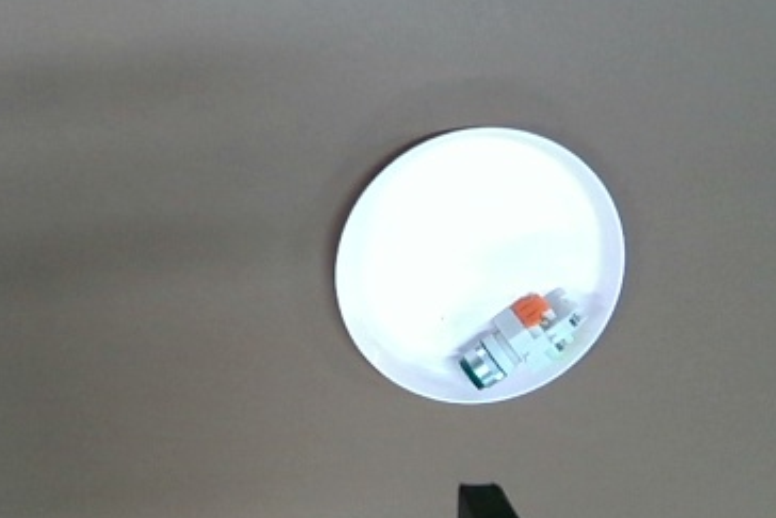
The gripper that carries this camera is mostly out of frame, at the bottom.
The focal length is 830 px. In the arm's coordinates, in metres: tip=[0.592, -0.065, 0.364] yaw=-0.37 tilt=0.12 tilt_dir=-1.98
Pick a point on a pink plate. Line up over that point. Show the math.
Pink plate: at (438, 244)
Spot straight below the gripper: (247, 163)
Offset right in the image ≈ 0.122 m
Offset up in the image ≈ -0.055 m
Image right, in the arm's axes = (cos(yaw), sin(yaw)) = (cos(-0.37), sin(-0.37)) = (0.932, -0.362)
Image up, in the arm's axes = (-sin(yaw), cos(yaw)) = (0.362, 0.932)
Move = offset right · image right + offset up · image up = 0.122 · (0.932, -0.362) + (-0.055) · (0.362, 0.932) = (0.094, -0.095) m
Goal = tip + move = (0.592, -0.065) + (0.094, -0.095) = (0.686, -0.160) m
Length of the move = √(0.094² + (-0.095)²) = 0.134 m
Lined up to begin with (within 0.02 m)? 0.134 ≥ 0.02, so no
